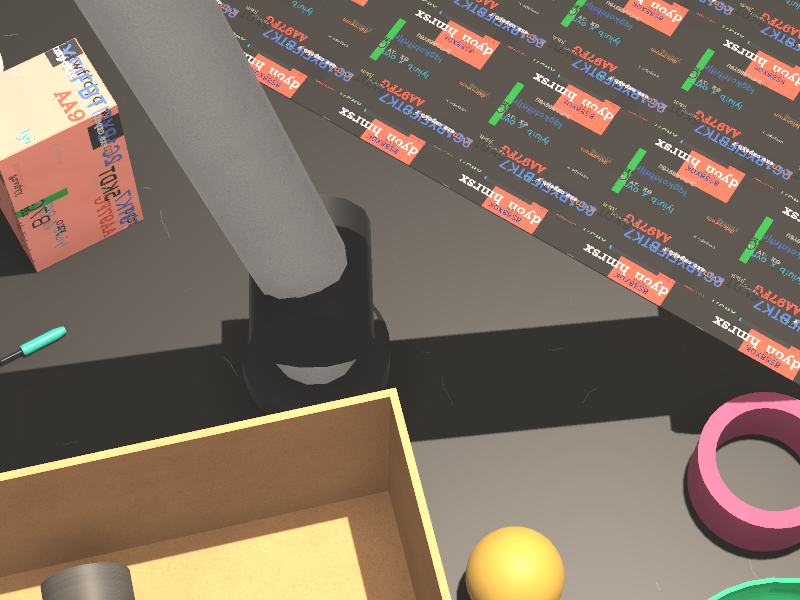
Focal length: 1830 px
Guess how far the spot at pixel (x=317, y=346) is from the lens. approx. 1.20 metres
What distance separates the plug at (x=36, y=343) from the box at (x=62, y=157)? approx. 0.15 metres
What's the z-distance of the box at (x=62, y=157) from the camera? approx. 1.26 metres
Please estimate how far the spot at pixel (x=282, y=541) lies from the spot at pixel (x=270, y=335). approx. 0.17 metres
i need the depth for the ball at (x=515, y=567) approx. 1.20 metres
